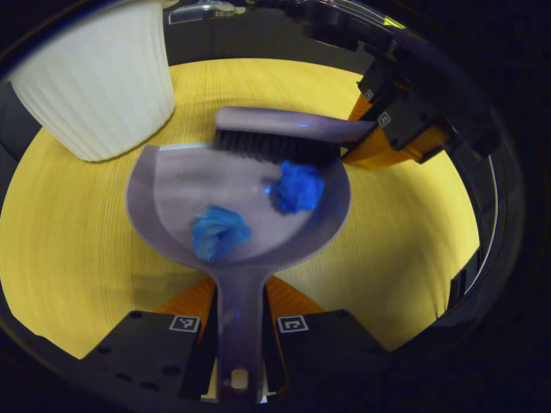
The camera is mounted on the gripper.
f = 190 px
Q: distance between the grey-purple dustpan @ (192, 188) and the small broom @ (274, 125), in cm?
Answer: Estimated: 8.8 cm.
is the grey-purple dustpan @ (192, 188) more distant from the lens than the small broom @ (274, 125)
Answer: yes
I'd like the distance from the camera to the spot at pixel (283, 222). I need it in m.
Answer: 0.151 m, roughly.
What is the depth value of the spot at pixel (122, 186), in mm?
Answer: Its depth is about 129 mm.
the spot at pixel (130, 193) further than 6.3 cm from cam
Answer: yes
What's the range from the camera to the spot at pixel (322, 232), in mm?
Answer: Close to 137 mm.
